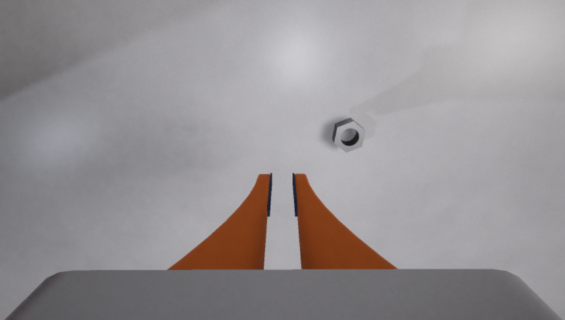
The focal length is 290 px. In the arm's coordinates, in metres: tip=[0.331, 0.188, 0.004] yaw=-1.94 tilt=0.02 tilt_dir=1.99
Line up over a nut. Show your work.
Nut: at (352, 142)
Going straight down, the gripper lands at: (283, 140)
Offset right in the picture ≈ 0.040 m
Offset up in the picture ≈ 0.000 m
Picture right, in the arm's axes = (cos(yaw), sin(yaw)) = (cos(-1.94), sin(-1.94)) = (-0.361, -0.933)
Picture up, in the arm's axes = (-sin(yaw), cos(yaw)) = (0.933, -0.361)
Move = offset right * picture right + offset up * picture up = 0.040 * (-0.361, -0.933) + 0.000 * (0.933, -0.361) = (-0.014, -0.037) m
New position = tip + move = (0.331, 0.188) + (-0.014, -0.037) = (0.317, 0.151) m
Length of the move = sqrt((-0.014)^2 + (-0.037)^2) = 0.040 m
Lined up before the move (within 0.02 m)? 0.040 >= 0.02, so no
